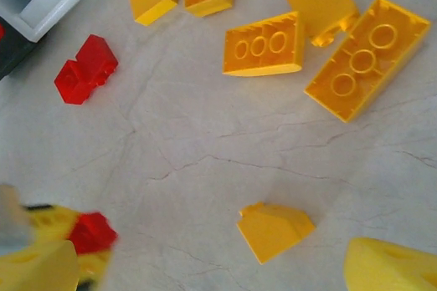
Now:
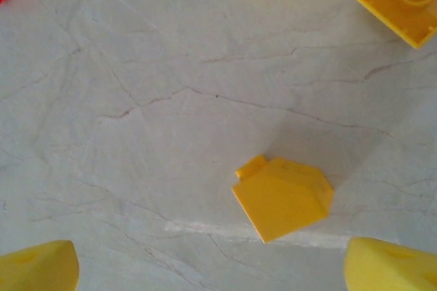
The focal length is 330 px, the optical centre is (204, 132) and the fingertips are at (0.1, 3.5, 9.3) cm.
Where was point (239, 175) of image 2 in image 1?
[242, 213]
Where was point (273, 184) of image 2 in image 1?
[263, 218]
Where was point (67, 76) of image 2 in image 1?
[125, 150]
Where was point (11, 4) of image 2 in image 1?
[90, 102]
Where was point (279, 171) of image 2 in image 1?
[270, 210]
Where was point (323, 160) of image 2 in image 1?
[305, 204]
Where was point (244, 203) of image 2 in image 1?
[245, 235]
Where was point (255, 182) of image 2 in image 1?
[252, 217]
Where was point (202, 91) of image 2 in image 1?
[219, 157]
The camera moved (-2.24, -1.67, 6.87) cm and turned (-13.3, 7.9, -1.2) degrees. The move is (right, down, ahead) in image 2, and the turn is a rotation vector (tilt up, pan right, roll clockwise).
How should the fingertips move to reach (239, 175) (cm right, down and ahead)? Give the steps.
Same point in image 1: (242, 213)
Lens distortion: small
With the camera's turn undone = (242, 213) rotated by (13.3, -7.9, 1.2) degrees = (195, 135)
Disparity in x = 195 - 239 = -44 px
Pixels from centre = 195 - 204 = -9 px
Depth = (focal length * move right - pixels from centre * move ahead) / disparity = (330 * (-2.24) - (-9) * 6.87) / (-44) = (-739.2 - (-61.83)) / (-44) = -677.37 / (-44) = 15.4 cm
Right of the camera = (x - centre x) * depth / focal length = (239 - 204) * 15.4 / 330 = 1.6 cm
Down from the camera = (y - centre y) * depth / focal length = (175 - 132) * 15.4 / 330 = 2.0 cm
Offset = (right, down, depth) - fingertips = (1.6, 2.0, 15.4) - (0.1, 3.5, 9.3) = (1.5, -1.5, 6.1) cm
Would the fingertips close on that exact spot? no
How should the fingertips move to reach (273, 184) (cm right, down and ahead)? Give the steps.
Same point in image 1: (263, 218)
Lens distortion: small
With the camera's turn undone = (263, 218) rotated by (13.3, -7.9, 1.2) degrees = (215, 139)
Disparity in x = 215 - 273 = -58 px
Pixels from centre = 215 - 204 = 11 px
Depth = (focal length * move right - pixels from centre * move ahead) / disparity = (330 * (-2.24) - 11 * 6.87) / (-58) = (-739.2 - 75.57) / (-58) = -814.77 / (-58) = 14.0 cm
Right of the camera = (x - centre x) * depth / focal length = (273 - 204) * 14.0 / 330 = 2.9 cm
Down from the camera = (y - centre y) * depth / focal length = (184 - 132) * 14.0 / 330 = 2.2 cm
Offset = (right, down, depth) - fingertips = (2.9, 2.2, 14.0) - (0.1, 3.5, 9.3) = (2.8, -1.3, 4.7) cm
Would the fingertips close on that exact spot? no
